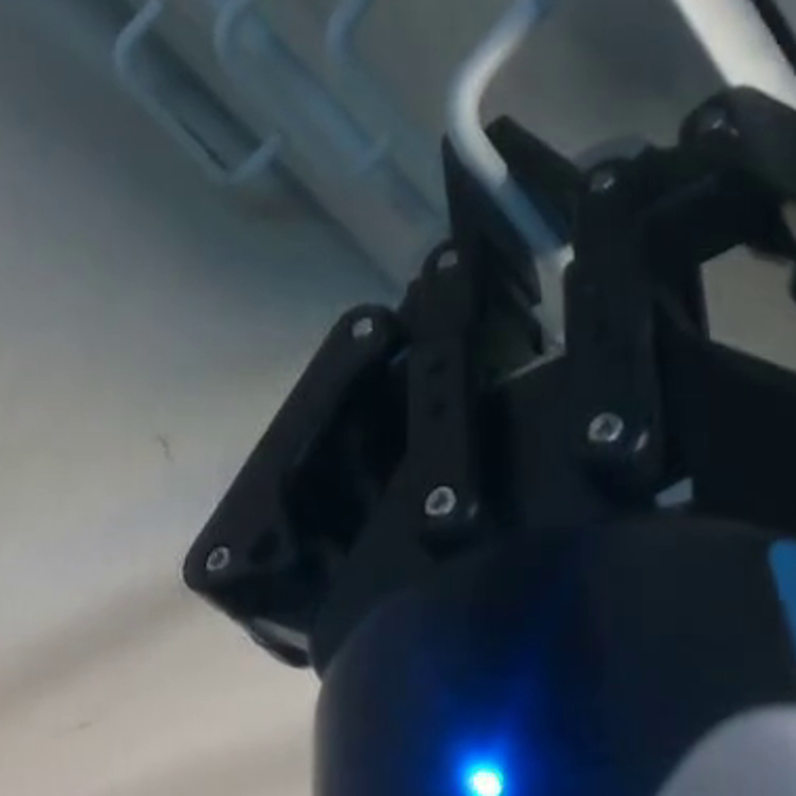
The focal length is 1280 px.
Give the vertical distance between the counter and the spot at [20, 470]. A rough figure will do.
0 cm.
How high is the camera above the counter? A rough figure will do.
49 cm.
